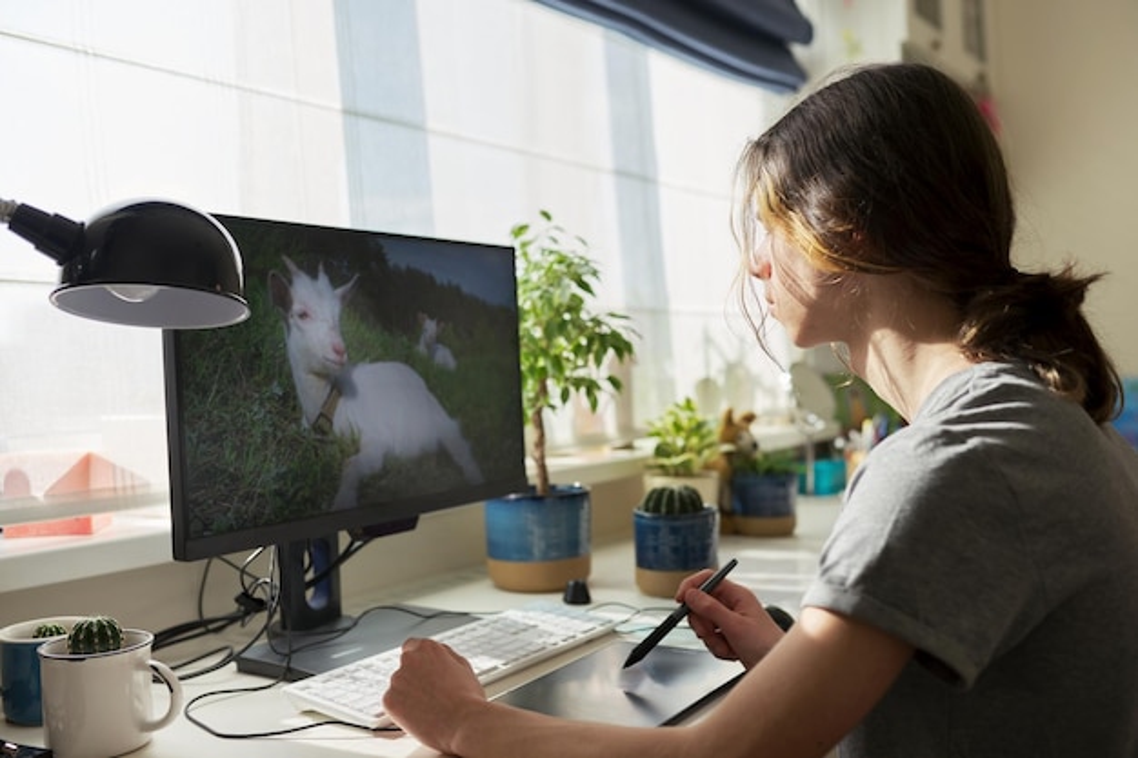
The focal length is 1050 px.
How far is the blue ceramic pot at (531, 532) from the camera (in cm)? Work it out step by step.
Edges: (553, 486), (553, 592)
Actual span ≈ 15.9 cm
Apparent span = 592 - 486 = 106 px
Depth = focal length × actual span / apparent span = 1050 × 15.9 / 106 = 157.5 cm
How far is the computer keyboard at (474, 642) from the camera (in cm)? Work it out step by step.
Edges: (323, 715), (602, 616)
Actual span ≈ 32.4 cm
Apparent span = √((602 - 323)² + (715 - 616)²) = 296 px
Depth = focal length × actual span / apparent span = 1050 × 32.4 / 296 = 114.9 cm
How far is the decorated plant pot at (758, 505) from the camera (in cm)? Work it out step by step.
Edges: (730, 504), (795, 504)
Actual span ≈ 12.7 cm
Apparent span = 795 - 730 = 65 px
Depth = focal length × actual span / apparent span = 1050 × 12.7 / 65 = 205.2 cm
